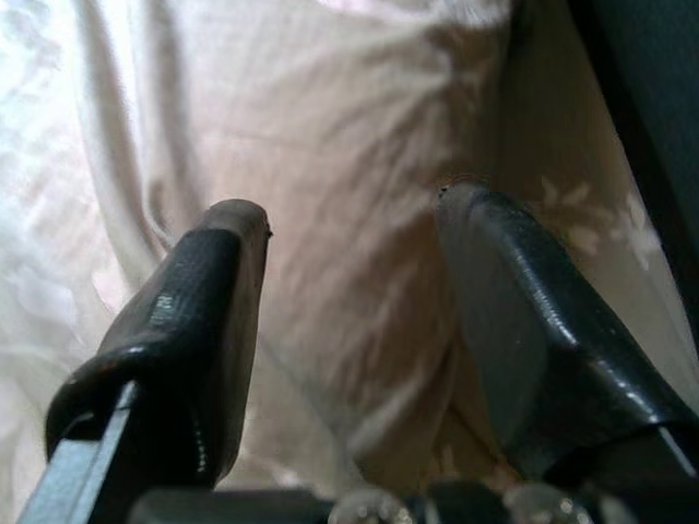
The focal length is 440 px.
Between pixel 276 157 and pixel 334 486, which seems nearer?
pixel 334 486

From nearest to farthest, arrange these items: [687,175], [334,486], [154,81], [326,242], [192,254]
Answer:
[192,254] < [334,486] < [326,242] < [154,81] < [687,175]

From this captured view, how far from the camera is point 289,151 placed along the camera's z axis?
0.189 metres

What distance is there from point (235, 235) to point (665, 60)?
1.158ft

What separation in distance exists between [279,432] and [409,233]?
9.3cm

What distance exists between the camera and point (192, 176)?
0.186 metres

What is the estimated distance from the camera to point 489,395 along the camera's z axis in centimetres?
7.5

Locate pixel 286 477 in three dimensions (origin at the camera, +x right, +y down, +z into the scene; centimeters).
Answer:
(-2.0, 7.0, 13.9)

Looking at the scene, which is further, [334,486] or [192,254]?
[334,486]

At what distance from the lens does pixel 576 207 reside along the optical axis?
0.333m

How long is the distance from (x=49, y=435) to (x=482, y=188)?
0.272 ft

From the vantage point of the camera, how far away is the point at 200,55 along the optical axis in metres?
0.218

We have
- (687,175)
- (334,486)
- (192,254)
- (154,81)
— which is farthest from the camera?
(687,175)

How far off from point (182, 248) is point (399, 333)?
4.81 inches

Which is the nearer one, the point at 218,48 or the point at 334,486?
the point at 334,486

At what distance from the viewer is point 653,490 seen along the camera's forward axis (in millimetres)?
51

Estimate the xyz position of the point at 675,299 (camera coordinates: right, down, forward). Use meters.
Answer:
(0.230, 0.030, 0.306)

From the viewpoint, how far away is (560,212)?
1.088 ft

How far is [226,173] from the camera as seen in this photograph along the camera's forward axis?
186mm

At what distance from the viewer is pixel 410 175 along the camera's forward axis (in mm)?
191

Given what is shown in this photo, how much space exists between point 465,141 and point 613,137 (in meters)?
0.219

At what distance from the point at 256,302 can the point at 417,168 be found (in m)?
0.125

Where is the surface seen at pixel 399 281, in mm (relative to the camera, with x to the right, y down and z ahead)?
(21, 10, 180)
